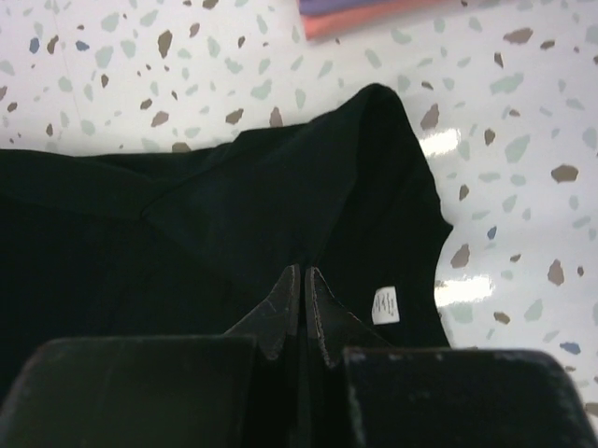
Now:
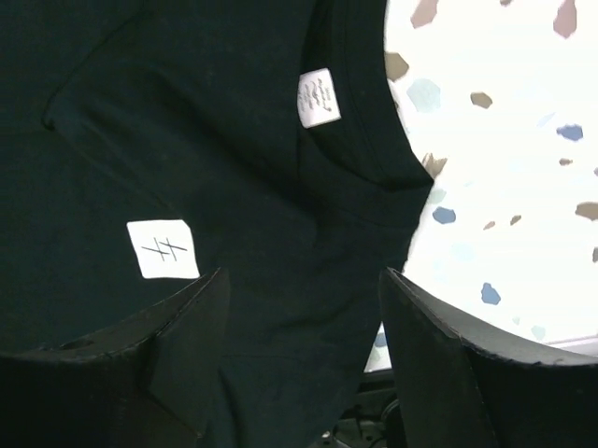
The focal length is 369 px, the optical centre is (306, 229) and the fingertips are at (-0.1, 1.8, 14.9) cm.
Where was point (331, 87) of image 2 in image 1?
[394, 298]
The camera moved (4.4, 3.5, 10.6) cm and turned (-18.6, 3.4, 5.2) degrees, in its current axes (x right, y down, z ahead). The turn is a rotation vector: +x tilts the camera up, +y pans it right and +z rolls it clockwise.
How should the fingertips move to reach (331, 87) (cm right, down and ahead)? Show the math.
Match in image 1: (394, 298)
Lens distortion: small
With the camera's turn undone = (394, 298) rotated by (18.6, -3.4, -5.2) degrees = (371, 170)
Parallax in y = 170 - 87 = 83 px
Pixels from centre = 170 - 229 = -59 px
Depth = (focal length * move down - pixels from centre * move ahead) / parallax = (369 * 3.5 - (-59) * 10.6) / 83 = (1291.5 - (-625.4)) / 83 = 1916.9 / 83 = 23.1 cm
Right of the camera = (x - centre x) * depth / focal length = (331 - 306) * 23.1 / 369 = 1.6 cm
Down from the camera = (y - centre y) * depth / focal length = (87 - 229) * 23.1 / 369 = -8.9 cm
From the fingertips = (right, down, depth) - fingertips = (1.6, -8.9, 23.1) - (-0.1, 1.8, 14.9) = (1.7, -10.7, 8.2) cm
Between the fingers? no
